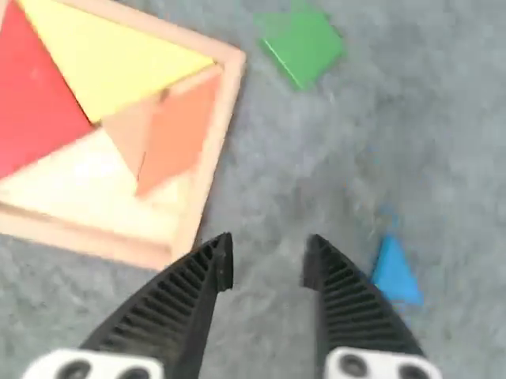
Ranking the red triangle at pixel 43,118 and the small blue triangle at pixel 394,278 by distance from the camera, which comes out farther?
A: the small blue triangle B: the red triangle

A: the small blue triangle

gripper aperture needed for the green square?
A: 8 centimetres B: 4 centimetres C: 2 centimetres

B: 4 centimetres

distance camera the green square
A: 20 centimetres B: 39 centimetres

A: 20 centimetres

